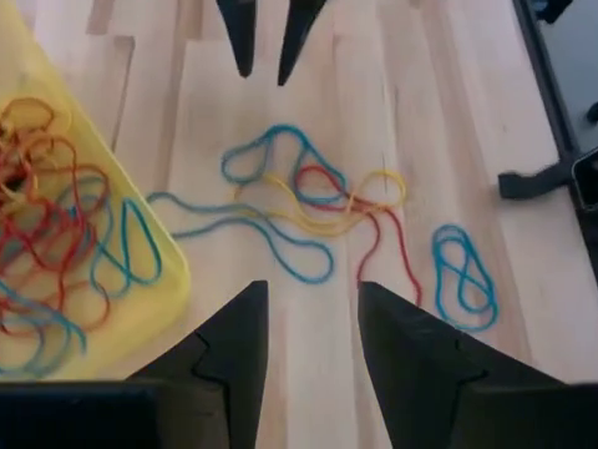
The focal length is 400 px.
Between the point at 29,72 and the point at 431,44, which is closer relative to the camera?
the point at 29,72

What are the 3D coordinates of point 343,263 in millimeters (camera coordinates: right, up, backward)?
(31, -28, -289)

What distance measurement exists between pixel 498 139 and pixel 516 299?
138 mm

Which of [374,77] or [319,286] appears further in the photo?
[374,77]

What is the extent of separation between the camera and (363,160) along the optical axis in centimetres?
32.5

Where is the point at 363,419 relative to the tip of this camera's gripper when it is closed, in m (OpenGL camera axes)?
(0.035, -0.102, -0.142)

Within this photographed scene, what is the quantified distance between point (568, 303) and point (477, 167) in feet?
0.394

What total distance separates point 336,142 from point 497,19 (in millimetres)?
226

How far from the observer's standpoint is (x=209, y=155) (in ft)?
1.020

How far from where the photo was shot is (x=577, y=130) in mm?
360

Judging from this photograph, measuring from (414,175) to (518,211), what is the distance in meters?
0.085

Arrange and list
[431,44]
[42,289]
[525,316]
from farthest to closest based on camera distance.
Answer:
[431,44]
[525,316]
[42,289]

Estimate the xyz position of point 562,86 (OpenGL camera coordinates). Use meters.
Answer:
(0.240, 0.126, -0.378)

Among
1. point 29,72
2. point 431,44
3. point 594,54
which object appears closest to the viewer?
point 29,72

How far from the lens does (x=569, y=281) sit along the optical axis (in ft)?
0.999

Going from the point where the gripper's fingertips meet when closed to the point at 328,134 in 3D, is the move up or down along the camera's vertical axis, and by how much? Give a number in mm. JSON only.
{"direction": "up", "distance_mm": 94}

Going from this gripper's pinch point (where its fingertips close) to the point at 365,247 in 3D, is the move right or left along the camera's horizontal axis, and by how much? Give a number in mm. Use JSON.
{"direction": "right", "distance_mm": 43}

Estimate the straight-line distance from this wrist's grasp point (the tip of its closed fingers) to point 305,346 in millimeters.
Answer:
166

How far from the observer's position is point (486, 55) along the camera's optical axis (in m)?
0.384

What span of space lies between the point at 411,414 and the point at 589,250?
1.028 ft

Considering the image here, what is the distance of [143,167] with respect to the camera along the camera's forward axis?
301 millimetres

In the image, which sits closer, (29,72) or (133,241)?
(133,241)

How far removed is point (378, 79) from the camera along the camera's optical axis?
359 millimetres

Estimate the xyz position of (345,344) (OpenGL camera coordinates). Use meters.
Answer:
(0.030, -0.080, -0.268)

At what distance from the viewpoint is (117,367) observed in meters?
0.246

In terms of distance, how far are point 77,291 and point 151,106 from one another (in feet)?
0.512

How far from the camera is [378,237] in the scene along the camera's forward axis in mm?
299
